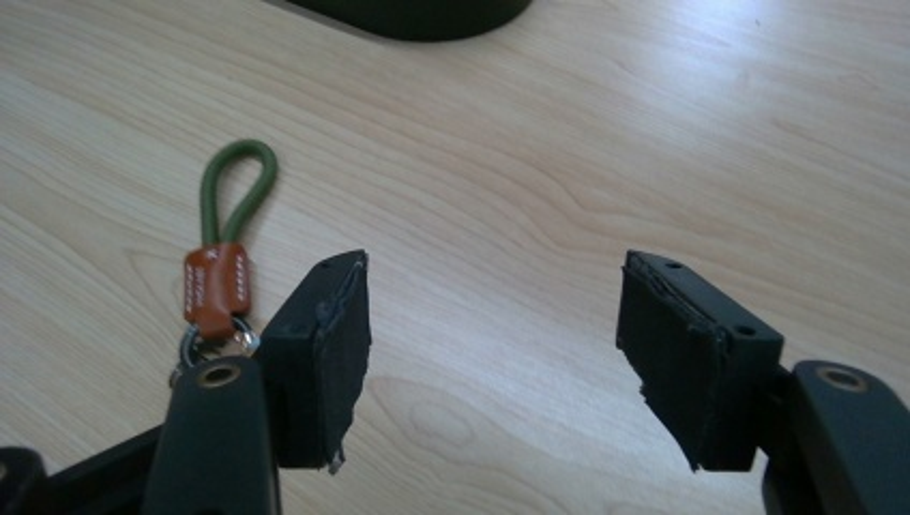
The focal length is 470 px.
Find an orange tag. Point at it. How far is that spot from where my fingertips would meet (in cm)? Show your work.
Where the fingertips would meet: pixel (491, 284), depth ~ 11.2 cm
Orange tag: pixel (215, 262), depth ~ 19.6 cm
Forward = object depth - fingertip depth = 19.6 - 11.2 = 8.4 cm
Right of the fingertips ~ -10.9 cm
Down from the fingertips ~ -0.4 cm
Distance = sqrt(forward**2 + right**2 + down**2) = sqrt(8.4**2 + (-10.9)**2 + (-0.4)**2) = 13.8 cm
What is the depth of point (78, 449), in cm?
17.2
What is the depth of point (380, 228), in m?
0.219
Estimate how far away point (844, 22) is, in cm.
29.4
